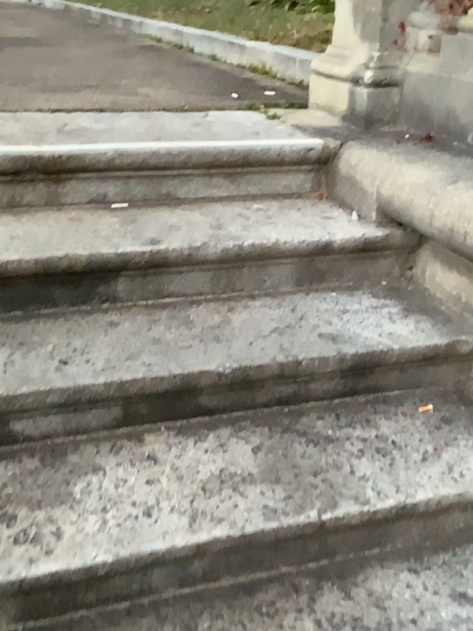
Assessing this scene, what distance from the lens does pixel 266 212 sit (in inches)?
79.6

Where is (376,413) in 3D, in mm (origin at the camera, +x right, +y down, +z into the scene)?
(295, 207, 1678)

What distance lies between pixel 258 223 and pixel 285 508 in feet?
2.64

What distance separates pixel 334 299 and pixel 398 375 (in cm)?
26

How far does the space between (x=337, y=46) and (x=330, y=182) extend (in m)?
0.58

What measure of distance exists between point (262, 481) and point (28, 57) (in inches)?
129

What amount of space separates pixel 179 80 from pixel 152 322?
197cm

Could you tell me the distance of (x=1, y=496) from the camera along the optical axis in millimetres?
1393

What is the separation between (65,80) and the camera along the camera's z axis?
3373 millimetres

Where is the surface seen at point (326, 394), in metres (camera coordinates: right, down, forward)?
(0.19, 0.17, 1.68)

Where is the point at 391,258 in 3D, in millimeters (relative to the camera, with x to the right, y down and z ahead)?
(386, -143, 1981)

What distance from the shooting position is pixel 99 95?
3026 mm

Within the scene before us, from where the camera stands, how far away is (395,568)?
4.75 ft

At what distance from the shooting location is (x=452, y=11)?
2.08 m

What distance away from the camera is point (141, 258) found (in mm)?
1779

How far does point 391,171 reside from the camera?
1889 mm

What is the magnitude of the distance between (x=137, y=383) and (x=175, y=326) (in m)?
0.24

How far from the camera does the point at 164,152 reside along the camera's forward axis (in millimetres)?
2024
